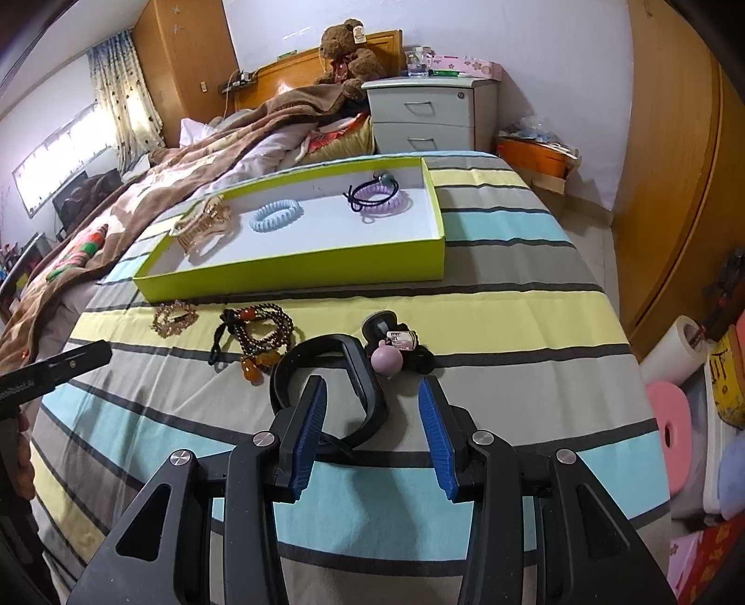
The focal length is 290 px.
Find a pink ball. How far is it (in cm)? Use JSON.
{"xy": [386, 360], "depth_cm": 13.3}
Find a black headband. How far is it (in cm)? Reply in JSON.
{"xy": [332, 450], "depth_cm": 11.8}
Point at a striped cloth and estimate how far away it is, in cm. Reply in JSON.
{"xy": [521, 328], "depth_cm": 15.0}
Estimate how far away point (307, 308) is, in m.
0.186
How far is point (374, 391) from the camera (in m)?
0.125
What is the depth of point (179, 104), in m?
1.321
